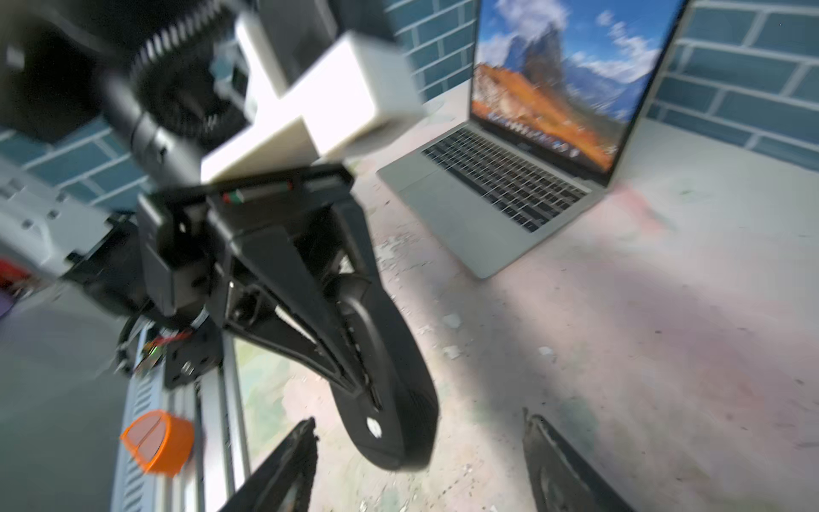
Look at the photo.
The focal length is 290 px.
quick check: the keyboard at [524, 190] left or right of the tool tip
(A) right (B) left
A
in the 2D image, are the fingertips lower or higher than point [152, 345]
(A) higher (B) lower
B
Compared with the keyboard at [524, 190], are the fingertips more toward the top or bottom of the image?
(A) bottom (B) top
A
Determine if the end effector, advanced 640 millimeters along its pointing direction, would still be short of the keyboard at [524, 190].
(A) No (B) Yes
A
